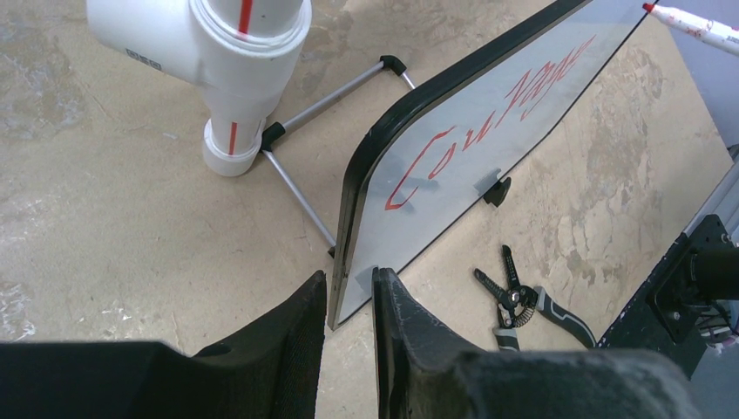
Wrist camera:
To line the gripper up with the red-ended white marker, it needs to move 7.2 inches right.
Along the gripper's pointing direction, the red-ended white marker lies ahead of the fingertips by 4.5 inches.
